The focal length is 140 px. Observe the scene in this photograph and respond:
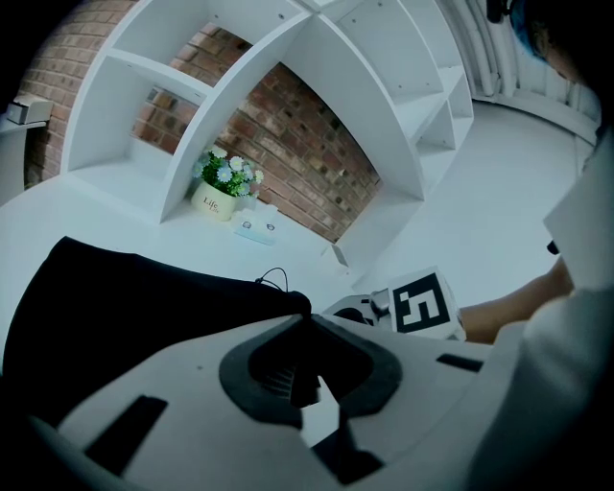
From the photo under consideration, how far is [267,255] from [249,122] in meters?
0.46

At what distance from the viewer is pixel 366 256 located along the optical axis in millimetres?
637

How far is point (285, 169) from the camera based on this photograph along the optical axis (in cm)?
53.7

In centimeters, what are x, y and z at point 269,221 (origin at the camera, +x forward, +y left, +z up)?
(44.5, 11.4, 6.8)

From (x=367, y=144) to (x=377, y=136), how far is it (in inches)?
3.44

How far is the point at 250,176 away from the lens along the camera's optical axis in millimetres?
336

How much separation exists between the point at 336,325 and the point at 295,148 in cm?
59.3

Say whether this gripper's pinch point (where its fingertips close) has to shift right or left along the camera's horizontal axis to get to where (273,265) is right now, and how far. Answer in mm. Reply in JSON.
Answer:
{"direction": "left", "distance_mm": 95}

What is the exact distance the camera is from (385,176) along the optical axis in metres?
0.61

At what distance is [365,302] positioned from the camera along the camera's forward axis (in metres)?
0.19

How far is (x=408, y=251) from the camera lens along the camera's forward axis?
0.52 meters

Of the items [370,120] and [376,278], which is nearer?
[370,120]

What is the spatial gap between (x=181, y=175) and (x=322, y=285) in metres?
0.49

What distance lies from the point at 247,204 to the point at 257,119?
306 millimetres

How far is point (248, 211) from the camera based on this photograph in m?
0.41

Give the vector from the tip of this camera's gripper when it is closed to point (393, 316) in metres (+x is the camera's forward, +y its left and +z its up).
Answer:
(0.016, -0.082, -0.022)

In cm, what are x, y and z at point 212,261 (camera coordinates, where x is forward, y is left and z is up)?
(25.5, 18.2, -3.6)

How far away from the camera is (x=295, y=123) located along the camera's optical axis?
1.466 feet

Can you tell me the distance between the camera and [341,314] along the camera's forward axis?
20.6cm

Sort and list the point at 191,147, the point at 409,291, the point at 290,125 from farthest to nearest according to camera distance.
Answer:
the point at 290,125, the point at 191,147, the point at 409,291

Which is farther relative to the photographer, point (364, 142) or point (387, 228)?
point (387, 228)

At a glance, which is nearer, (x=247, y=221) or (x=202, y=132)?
(x=202, y=132)

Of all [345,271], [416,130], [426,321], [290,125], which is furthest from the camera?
[345,271]

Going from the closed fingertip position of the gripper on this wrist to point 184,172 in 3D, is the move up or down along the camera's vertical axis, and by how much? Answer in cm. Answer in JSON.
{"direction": "up", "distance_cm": 19.9}

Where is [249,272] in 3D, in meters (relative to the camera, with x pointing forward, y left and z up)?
(0.305, 0.123, -0.066)

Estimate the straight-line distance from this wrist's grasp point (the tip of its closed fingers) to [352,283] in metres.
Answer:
0.59

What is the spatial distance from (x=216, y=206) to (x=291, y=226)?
31.6 centimetres
